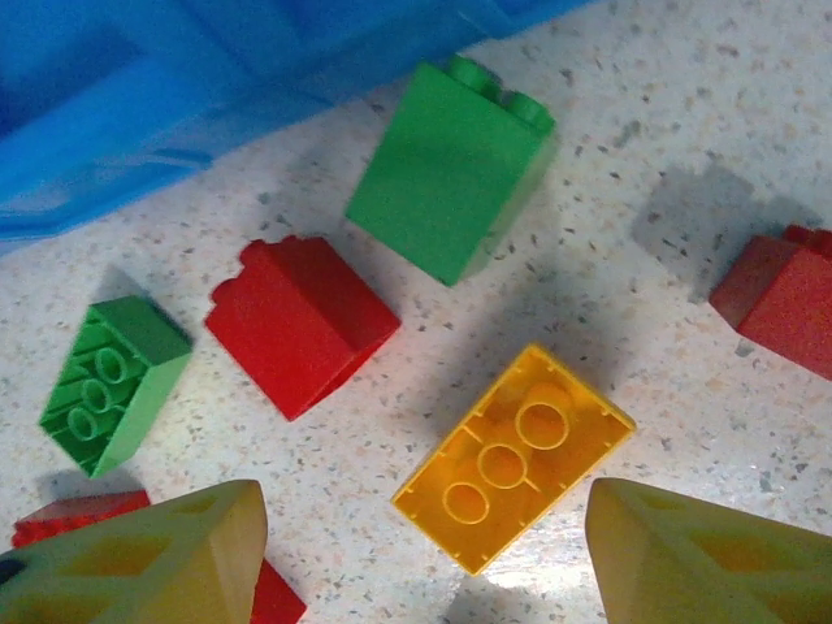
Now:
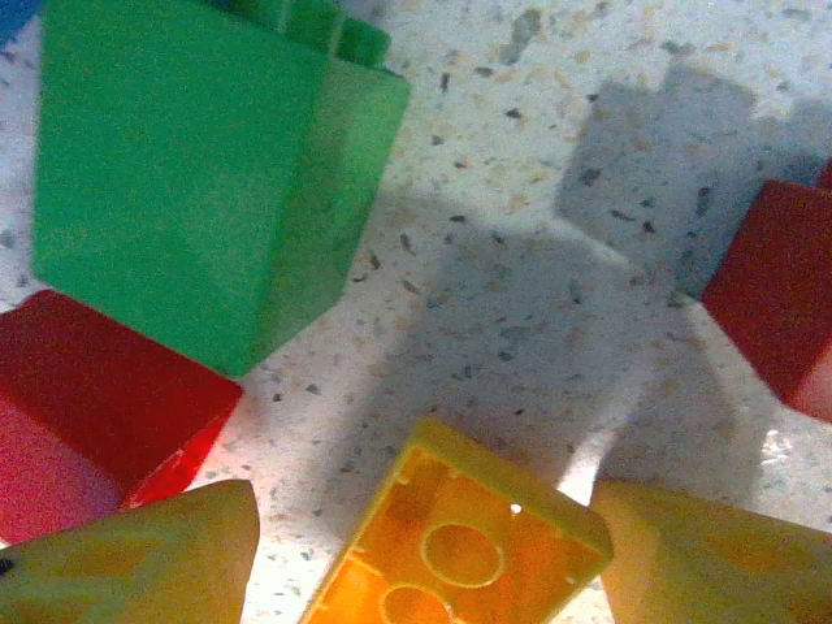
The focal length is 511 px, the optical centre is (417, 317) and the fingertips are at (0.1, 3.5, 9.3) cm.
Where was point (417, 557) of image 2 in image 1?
[511, 426]
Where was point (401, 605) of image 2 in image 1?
[491, 461]
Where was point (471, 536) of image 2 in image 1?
[550, 413]
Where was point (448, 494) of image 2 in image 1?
[539, 388]
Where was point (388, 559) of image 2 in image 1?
[487, 432]
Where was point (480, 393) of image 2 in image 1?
[560, 342]
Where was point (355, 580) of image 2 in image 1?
[460, 446]
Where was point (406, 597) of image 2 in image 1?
[496, 455]
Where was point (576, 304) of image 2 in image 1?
[633, 292]
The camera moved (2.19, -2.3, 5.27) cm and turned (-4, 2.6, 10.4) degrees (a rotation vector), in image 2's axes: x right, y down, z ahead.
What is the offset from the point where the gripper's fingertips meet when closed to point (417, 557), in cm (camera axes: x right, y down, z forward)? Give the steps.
Match in image 1: (511, 426)
Lens distortion: small
Without the rotation = (511, 426) rotated by (4, -2.6, -10.4) degrees = (501, 372)
Shift in y = 372 - 557 = -185 px
Pixels from centre = 372 - 317 = 55 px
Depth = (focal length * move down - pixels from centre * move ahead) / shift = (511 * (-2.3) - 55 * 5.27) / (-185) = (-1175.3 - 289.85) / (-185) = -1465.15 / (-185) = 7.9 cm
Right of the camera = (x - centre x) * depth / focal length = (417 - 417) * 7.9 / 511 = 0.0 cm
Down from the camera = (y - centre y) * depth / focal length = (557 - 317) * 7.9 / 511 = 3.7 cm
From the fingertips = (right, down, depth) - fingertips = (0.0, 3.7, 7.9) - (0.1, 3.5, 9.3) = (-0.1, 0.2, -1.4) cm
Is that point where the fingertips would close? yes
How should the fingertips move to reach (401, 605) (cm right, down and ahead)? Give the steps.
Match in image 1: (491, 461)
Lens distortion: small
Without the rotation = (491, 461) rotated by (4, -2.6, -10.4) degrees = (488, 409)
Shift in y = 409 - 605 = -196 px
Pixels from centre = 409 - 317 = 92 px
Depth = (focal length * move down - pixels from centre * move ahead) / shift = (511 * (-2.3) - 92 * 5.27) / (-196) = (-1175.3 - 484.84) / (-196) = -1660.14 / (-196) = 8.5 cm
Right of the camera = (x - centre x) * depth / focal length = (401 - 417) * 8.5 / 511 = -0.3 cm
Down from the camera = (y - centre y) * depth / focal length = (605 - 317) * 8.5 / 511 = 4.8 cm
From the fingertips = (right, down, depth) - fingertips = (-0.3, 4.8, 8.5) - (0.1, 3.5, 9.3) = (-0.4, 1.3, -0.8) cm
Is that point where the fingertips would close? yes
